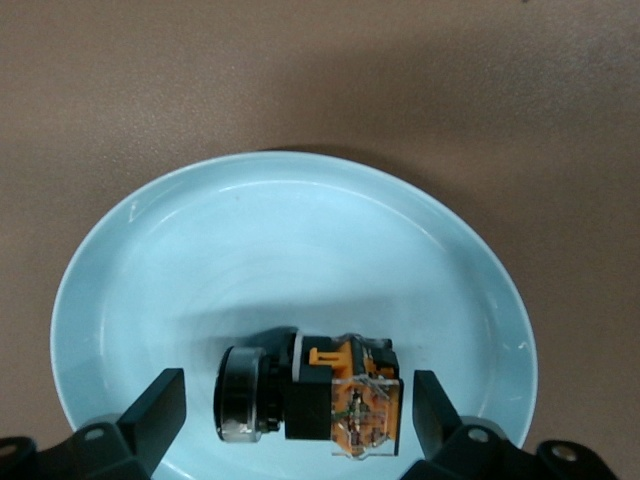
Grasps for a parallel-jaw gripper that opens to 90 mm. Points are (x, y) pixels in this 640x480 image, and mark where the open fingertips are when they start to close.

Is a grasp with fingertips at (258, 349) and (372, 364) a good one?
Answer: No

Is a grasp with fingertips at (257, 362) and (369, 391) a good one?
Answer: No

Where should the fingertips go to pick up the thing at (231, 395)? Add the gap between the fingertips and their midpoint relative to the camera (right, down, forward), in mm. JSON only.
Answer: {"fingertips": [[212, 351], [414, 402]], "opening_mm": 82, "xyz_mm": [-4, 53, 153]}

